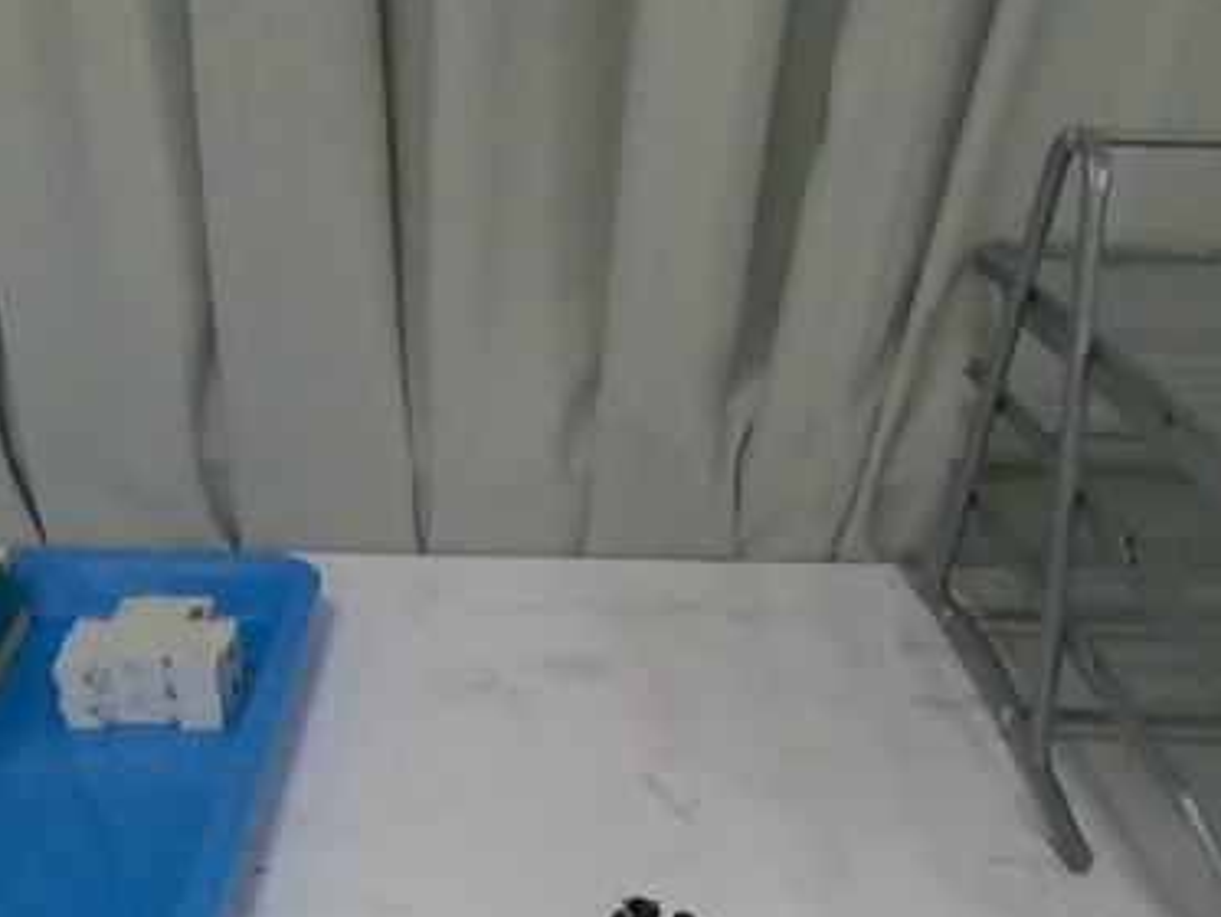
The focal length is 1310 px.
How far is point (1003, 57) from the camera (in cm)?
58.3
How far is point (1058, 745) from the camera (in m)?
0.602
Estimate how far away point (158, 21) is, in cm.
58.1
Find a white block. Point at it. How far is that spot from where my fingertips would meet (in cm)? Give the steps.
Where the fingertips would meet: at (630, 910), depth ≈ 10.2 cm
White block: at (145, 666), depth ≈ 57.8 cm
Forward = object depth - fingertip depth = 57.8 - 10.2 = 47.6 cm
Right of the fingertips ≈ -17.3 cm
Down from the fingertips ≈ -0.8 cm
Distance = √(forward² + right² + down²) = √(47.6² + (-17.3)² + (-0.8)²) = 50.7 cm
